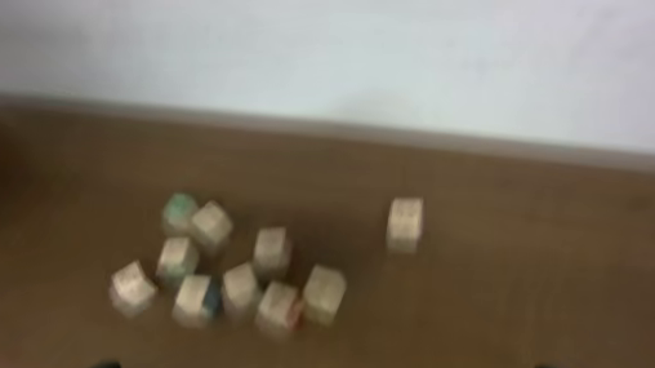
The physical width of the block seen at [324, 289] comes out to 3.6 centimetres.
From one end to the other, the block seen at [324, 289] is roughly 5.7 centimetres.
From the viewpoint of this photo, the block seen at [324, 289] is 40.6 centimetres away.
